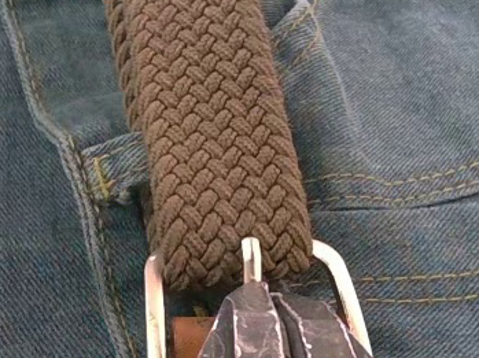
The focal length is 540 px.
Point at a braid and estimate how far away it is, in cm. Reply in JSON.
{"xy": [202, 96], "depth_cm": 11.8}
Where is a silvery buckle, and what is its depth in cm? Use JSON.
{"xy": [159, 351], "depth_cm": 10.0}
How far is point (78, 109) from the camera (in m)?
0.148
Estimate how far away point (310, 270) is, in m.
0.113
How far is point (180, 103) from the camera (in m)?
0.117
